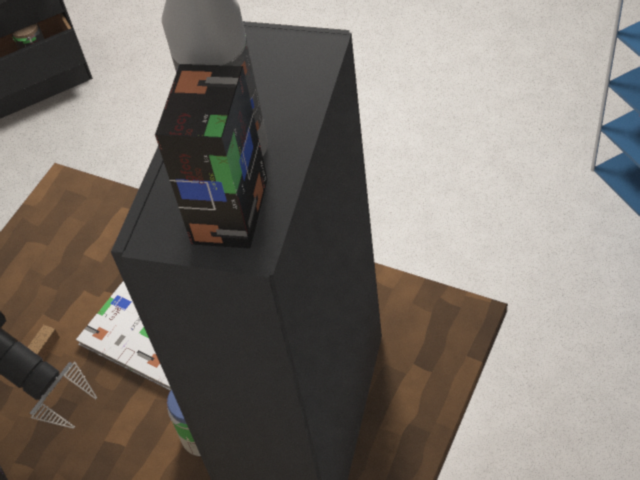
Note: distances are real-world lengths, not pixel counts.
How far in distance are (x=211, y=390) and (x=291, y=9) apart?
2.387 meters

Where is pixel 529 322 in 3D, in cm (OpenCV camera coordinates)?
(53.3, 21.0, 258.4)

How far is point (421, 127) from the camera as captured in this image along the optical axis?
119.40 inches

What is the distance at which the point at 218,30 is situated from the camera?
37.32 inches

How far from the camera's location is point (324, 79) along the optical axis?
1167 millimetres

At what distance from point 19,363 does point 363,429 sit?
0.554 meters

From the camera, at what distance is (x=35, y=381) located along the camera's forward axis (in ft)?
5.208

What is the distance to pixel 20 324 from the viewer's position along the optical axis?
184.1cm

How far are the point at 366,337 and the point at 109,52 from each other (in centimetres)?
209.8

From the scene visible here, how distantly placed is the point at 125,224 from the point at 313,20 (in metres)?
2.426

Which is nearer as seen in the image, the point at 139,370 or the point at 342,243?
the point at 342,243

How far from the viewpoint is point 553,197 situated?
2.821 metres

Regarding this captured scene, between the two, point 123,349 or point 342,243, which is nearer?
point 342,243

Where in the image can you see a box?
[44,341]

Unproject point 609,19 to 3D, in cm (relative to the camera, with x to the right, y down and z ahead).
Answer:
(92.1, -70.2, 323.5)

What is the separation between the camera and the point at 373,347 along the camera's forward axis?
167.4 cm

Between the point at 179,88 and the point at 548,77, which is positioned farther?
the point at 548,77

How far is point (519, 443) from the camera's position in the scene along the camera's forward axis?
93.96 inches
